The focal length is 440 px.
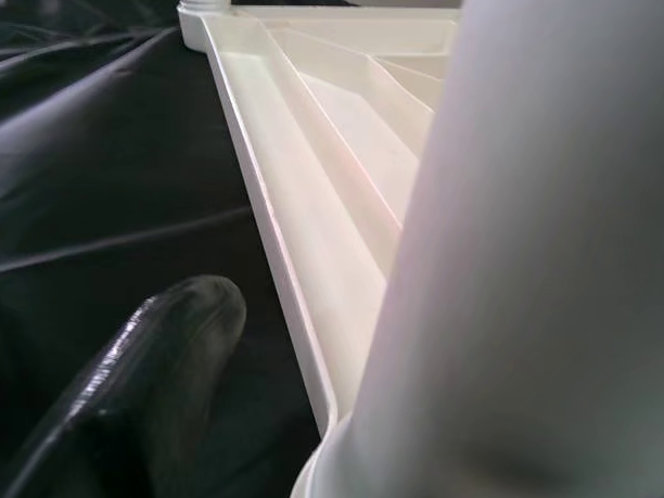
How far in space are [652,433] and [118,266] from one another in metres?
0.185

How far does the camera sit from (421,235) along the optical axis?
0.053 metres

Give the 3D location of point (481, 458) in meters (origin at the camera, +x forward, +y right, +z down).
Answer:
(0.066, 0.023, 0.032)

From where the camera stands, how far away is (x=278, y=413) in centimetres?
13.2

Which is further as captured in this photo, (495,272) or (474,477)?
(474,477)

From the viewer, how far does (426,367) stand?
0.057 m

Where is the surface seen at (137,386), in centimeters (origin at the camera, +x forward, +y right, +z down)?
(6.1, -2.7, 1.9)

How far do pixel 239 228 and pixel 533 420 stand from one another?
0.562ft

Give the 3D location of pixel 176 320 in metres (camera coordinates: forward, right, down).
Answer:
(0.074, -0.026, 0.012)

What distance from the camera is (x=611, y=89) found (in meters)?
0.035

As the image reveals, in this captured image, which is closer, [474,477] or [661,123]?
[661,123]

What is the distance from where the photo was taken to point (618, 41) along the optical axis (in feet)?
0.109

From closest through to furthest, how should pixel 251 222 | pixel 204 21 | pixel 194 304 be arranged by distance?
pixel 194 304
pixel 251 222
pixel 204 21

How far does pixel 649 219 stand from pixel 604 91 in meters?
0.013

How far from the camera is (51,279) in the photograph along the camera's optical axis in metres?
0.177

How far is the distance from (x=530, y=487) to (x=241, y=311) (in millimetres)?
65

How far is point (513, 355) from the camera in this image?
0.054m

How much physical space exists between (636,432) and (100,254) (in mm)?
195

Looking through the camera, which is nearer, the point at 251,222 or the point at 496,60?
the point at 496,60

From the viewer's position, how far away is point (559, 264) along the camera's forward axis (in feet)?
0.149

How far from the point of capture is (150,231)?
206 mm

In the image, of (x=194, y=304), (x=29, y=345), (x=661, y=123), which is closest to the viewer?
(x=661, y=123)
